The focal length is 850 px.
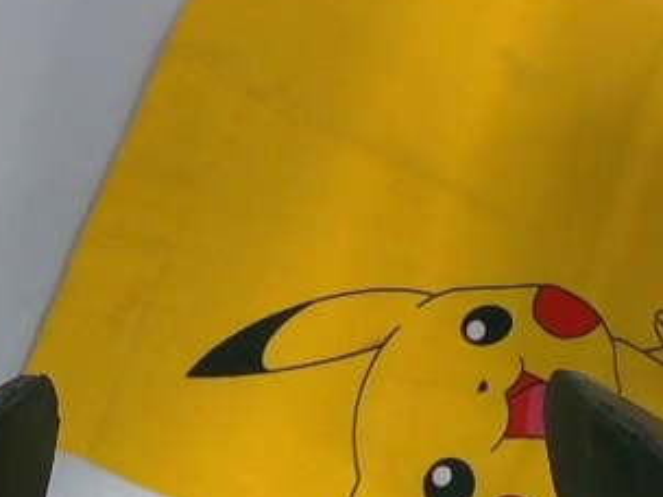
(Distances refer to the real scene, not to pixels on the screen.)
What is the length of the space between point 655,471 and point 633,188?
41.0 centimetres

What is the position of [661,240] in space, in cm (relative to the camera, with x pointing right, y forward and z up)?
(18.7, 49.1, 0.4)

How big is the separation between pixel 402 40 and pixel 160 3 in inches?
4.98

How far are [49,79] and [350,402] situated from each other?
22.0cm

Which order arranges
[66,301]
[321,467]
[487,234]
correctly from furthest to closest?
[487,234] → [321,467] → [66,301]

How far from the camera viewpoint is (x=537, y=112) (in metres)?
0.474

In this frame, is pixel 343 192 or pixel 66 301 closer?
pixel 66 301

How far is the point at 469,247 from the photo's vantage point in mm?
461

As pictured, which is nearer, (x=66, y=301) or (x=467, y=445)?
(x=66, y=301)

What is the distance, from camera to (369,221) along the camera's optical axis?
0.447 metres

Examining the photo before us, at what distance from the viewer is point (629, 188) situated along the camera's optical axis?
48.7cm

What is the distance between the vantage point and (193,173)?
424mm

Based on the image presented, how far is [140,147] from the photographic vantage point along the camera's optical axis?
41.8 centimetres

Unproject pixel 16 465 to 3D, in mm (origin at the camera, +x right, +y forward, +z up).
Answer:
(-48, 126, -33)

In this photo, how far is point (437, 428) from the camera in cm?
45.0

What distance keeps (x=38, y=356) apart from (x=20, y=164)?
0.093 meters

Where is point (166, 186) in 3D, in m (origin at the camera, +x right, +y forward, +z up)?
(-0.082, 0.420, 0.031)

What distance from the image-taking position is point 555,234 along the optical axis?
47.4 cm

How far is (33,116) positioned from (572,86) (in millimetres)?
287

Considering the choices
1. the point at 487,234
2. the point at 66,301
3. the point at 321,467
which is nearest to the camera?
the point at 66,301

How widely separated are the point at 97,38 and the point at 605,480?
14.15 inches

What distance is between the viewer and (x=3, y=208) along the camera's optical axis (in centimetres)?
40.1
